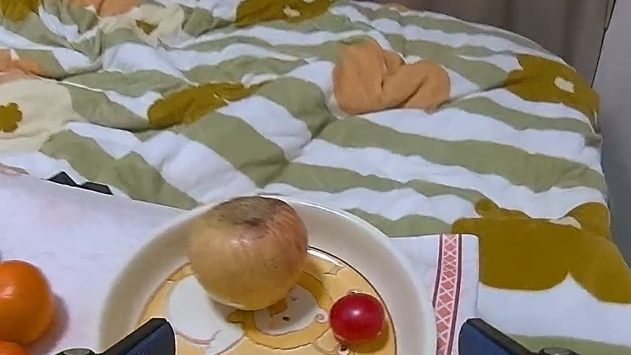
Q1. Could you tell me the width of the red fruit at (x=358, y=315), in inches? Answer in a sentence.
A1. The red fruit at (x=358, y=315) measures 1.3 in across.

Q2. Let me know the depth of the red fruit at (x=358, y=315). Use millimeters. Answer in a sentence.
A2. From where the picture was taken, the red fruit at (x=358, y=315) is about 277 mm away.

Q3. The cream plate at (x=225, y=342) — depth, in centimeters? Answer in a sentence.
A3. The distance from the camera to the cream plate at (x=225, y=342) is 28.8 cm.

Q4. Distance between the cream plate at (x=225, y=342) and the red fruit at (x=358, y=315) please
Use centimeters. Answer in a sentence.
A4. The real-world distance between the cream plate at (x=225, y=342) and the red fruit at (x=358, y=315) is approximately 8.4 cm.

